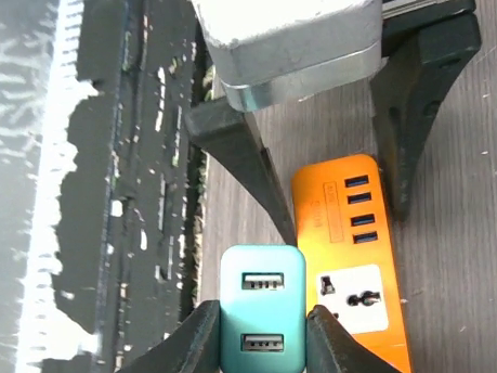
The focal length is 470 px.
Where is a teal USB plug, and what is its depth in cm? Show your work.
Pixel: (262, 268)
Endpoints: (221, 312), (304, 312)
Apparent size = 304 - 221 = 83 px
Actual size ~ 2.4 cm
Depth = focal length * actual size / apparent size = 470 * 2.4 / 83 = 13.6 cm
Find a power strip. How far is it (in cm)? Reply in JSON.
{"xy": [339, 202], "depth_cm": 25.1}
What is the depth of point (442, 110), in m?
0.27
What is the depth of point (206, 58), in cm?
33.8
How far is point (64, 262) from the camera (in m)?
0.33
